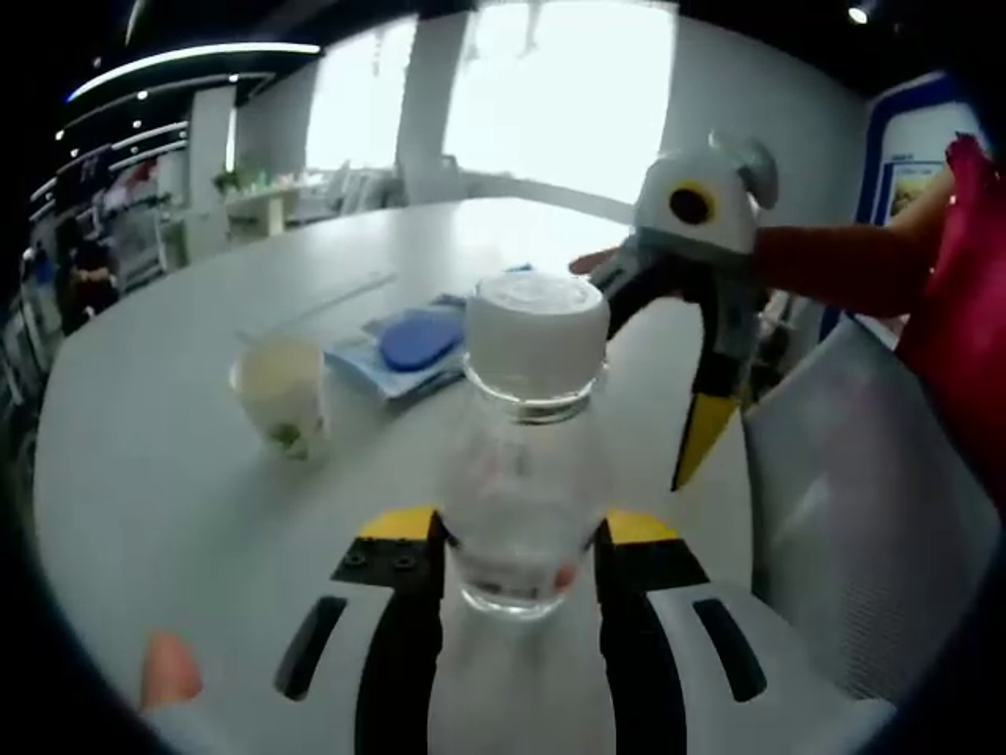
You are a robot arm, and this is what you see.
(1) teleop here, will the white screw cap fit between the pads at 1.8 centimeters open?
Options: No | Yes
Solution: No
(2) Depth reading at the white screw cap?
Options: 6 centimeters | 13 centimeters
Solution: 6 centimeters
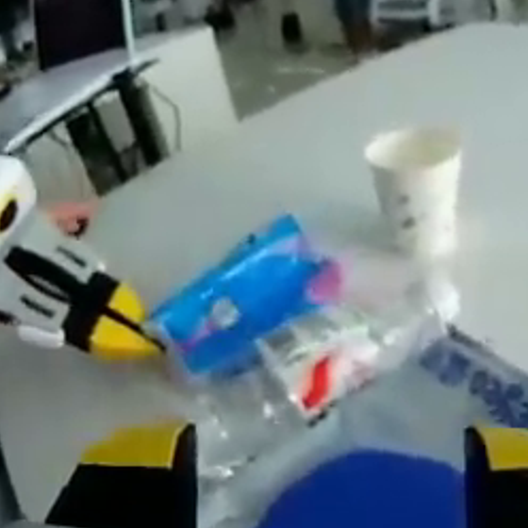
(3) teleop here, will the white paper cup fit between the pads at 4 centimeters open?
Options: No | Yes
Solution: No
(4) Depth reading at the white paper cup?
Options: 34 centimeters | 17 centimeters
Solution: 34 centimeters
